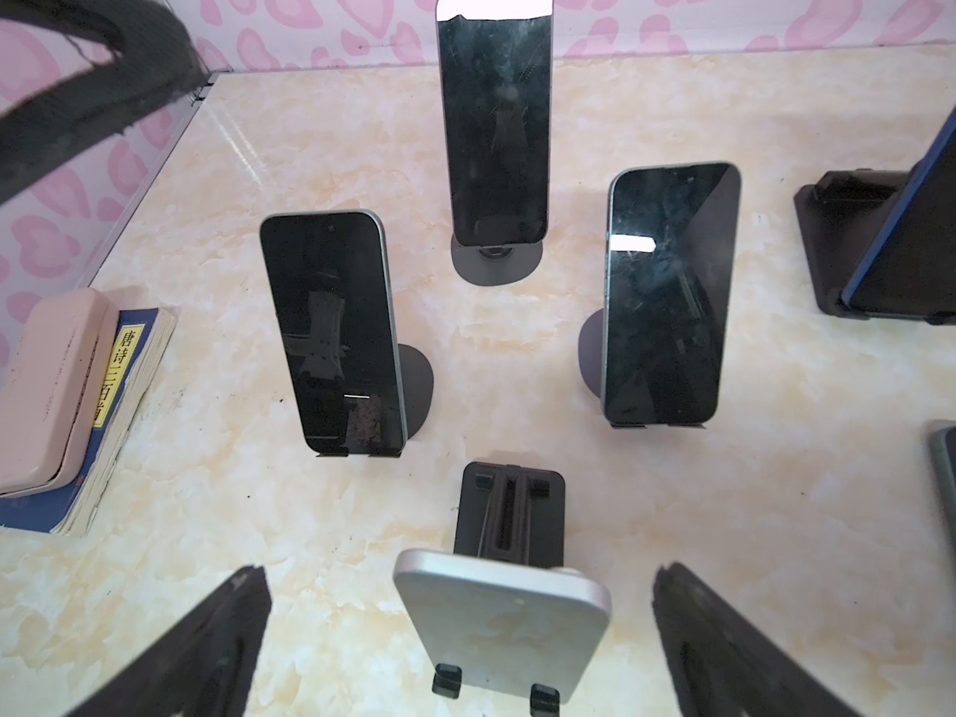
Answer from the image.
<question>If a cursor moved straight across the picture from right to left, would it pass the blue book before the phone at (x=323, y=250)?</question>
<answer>no</answer>
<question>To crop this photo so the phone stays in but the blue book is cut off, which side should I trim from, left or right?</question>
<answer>left</answer>
